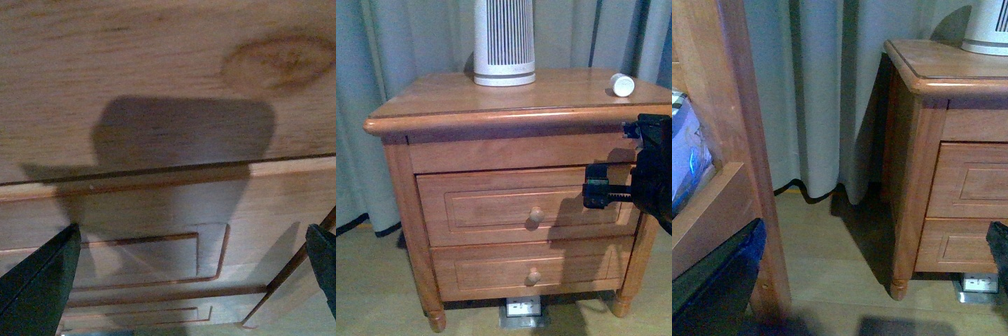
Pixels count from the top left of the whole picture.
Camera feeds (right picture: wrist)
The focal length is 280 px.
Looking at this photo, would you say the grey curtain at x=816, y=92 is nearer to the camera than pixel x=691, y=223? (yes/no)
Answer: no
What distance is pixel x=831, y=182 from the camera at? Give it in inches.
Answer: It's 34.1 inches away.
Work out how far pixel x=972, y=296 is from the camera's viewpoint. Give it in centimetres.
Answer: The camera is 62.0 centimetres from pixel x=972, y=296.
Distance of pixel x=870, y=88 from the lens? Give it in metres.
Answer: Estimated at 0.694 metres.
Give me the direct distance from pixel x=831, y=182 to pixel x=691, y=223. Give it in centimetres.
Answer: Around 62.3 centimetres.
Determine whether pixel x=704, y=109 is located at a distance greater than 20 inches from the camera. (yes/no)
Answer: no
